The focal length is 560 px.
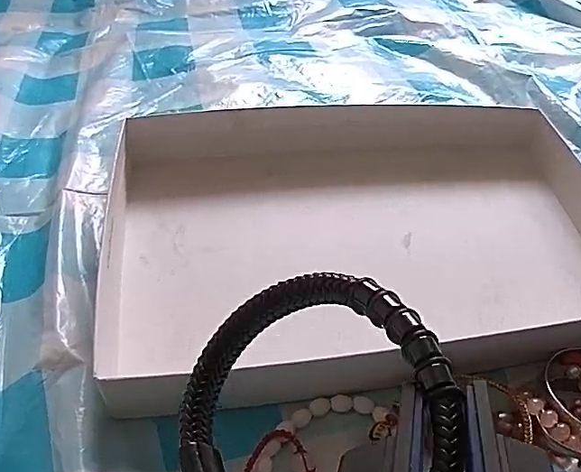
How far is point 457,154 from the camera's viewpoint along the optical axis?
1.270 ft

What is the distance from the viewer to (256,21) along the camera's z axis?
1.888 ft

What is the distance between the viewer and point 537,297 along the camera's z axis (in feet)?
0.99

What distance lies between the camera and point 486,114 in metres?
0.38

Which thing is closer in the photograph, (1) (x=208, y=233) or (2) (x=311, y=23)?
(1) (x=208, y=233)

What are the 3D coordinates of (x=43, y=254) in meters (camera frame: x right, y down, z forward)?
(-0.150, 0.009, 0.312)

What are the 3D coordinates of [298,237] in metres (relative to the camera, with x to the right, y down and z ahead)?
(0.004, 0.001, 0.326)

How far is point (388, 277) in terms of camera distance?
12.07 inches

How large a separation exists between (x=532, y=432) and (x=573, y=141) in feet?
0.85

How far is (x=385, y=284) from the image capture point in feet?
0.99

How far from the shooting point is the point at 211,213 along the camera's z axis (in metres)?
0.34

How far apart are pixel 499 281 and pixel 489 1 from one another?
521mm

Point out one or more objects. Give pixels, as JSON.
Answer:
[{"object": "black bracelet", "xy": [295, 322]}]

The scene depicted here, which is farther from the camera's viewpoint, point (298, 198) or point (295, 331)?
point (298, 198)

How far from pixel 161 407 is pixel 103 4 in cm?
54.6

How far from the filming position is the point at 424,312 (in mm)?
290

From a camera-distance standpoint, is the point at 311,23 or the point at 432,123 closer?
the point at 432,123

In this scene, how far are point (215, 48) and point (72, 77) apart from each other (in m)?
0.14
